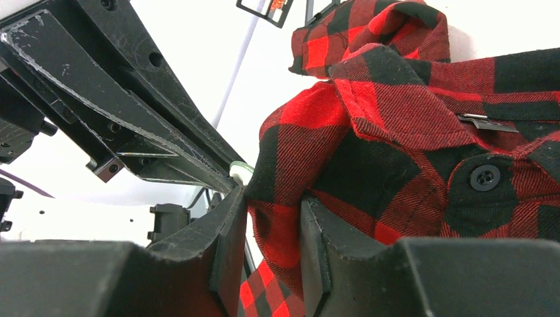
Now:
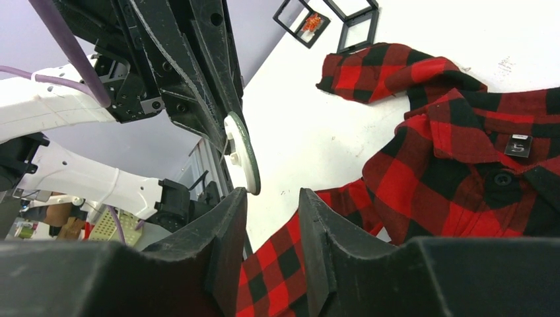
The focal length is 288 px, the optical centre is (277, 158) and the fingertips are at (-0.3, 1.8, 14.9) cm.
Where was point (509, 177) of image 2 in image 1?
[496, 172]
